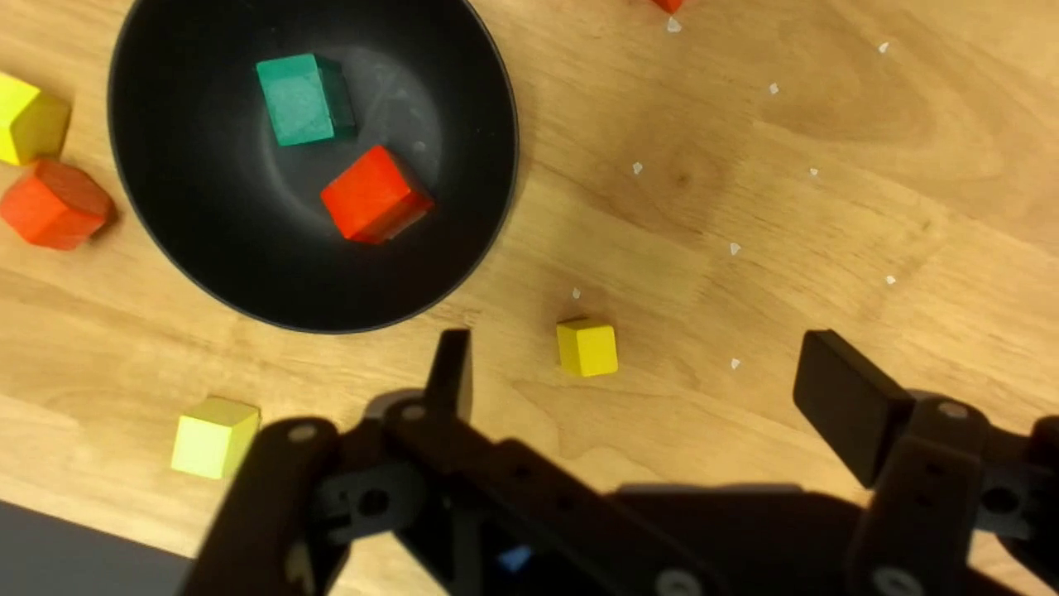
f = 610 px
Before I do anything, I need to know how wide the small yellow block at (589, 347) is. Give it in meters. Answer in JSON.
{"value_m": 0.03}
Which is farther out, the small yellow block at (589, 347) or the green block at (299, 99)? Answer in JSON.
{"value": "small yellow block"}
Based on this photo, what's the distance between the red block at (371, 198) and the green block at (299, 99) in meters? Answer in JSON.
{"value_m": 0.05}
